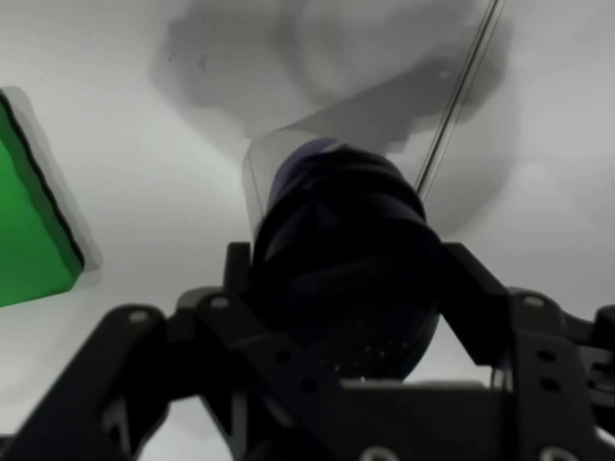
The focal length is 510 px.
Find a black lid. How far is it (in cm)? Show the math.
Location: (356, 316)
Edges: (256, 231), (438, 293)
Apparent size = sqrt((438 - 256)**2 + (293 - 231)**2) = 192 px
True size ~ 6.0 cm
Depth = focal length * true size / apparent size = 510 * 6.0 / 192 = 15.9 cm
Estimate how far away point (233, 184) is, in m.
0.256
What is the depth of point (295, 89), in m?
0.236
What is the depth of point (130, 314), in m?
0.114
